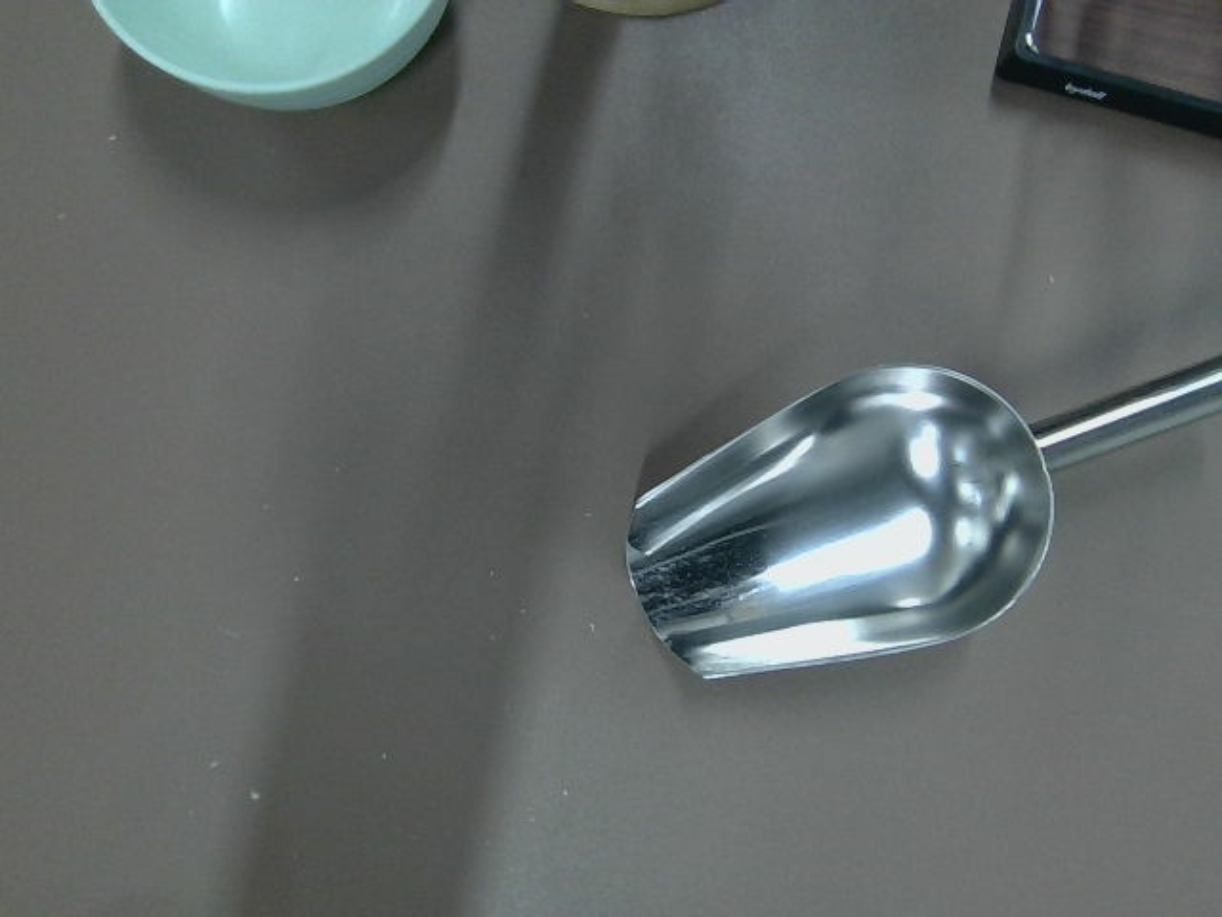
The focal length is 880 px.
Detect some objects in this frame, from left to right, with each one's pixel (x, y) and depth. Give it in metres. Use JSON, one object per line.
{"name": "mint green bowl", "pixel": [264, 54], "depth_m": 0.343}
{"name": "metal scoop", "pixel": [883, 511], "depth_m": 0.321}
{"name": "black framed tray", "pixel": [1158, 60], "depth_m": 0.343}

